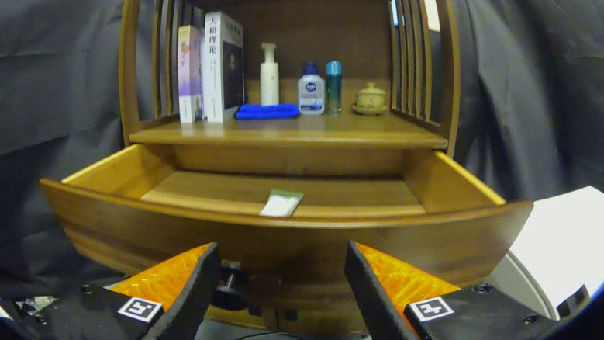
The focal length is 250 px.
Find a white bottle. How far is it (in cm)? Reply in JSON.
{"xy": [270, 67], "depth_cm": 57.8}
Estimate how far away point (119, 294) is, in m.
0.066
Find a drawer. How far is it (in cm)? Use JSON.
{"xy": [143, 209], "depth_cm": 17.2}
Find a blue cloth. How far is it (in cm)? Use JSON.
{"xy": [249, 112], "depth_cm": 53.8}
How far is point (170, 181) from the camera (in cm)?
48.5
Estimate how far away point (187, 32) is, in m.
0.466
